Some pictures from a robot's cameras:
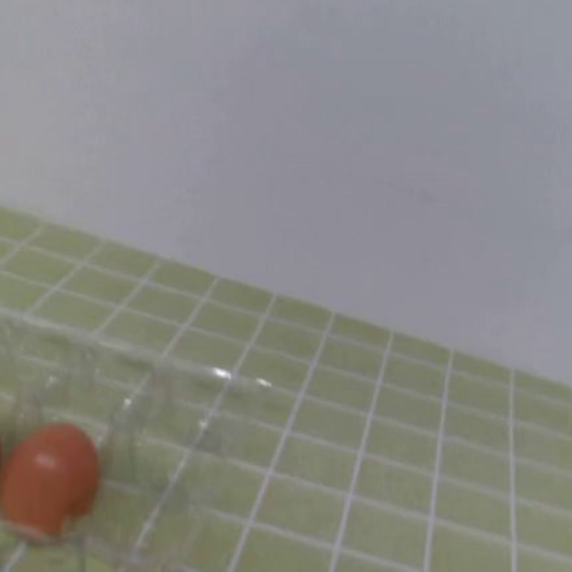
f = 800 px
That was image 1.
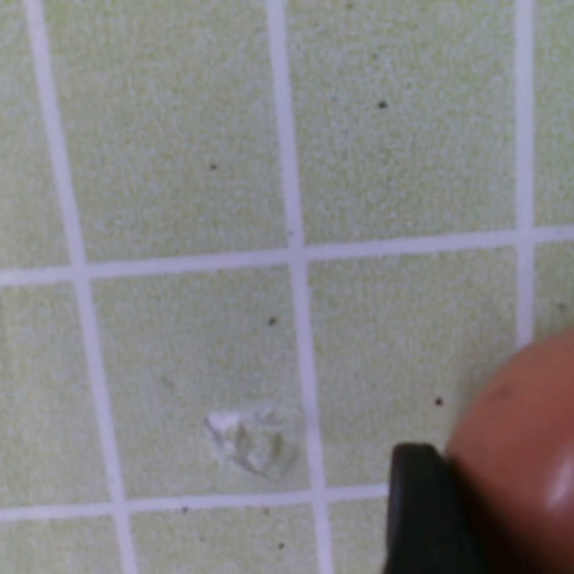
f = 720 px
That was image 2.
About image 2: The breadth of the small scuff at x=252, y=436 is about 1.7 centimeters.
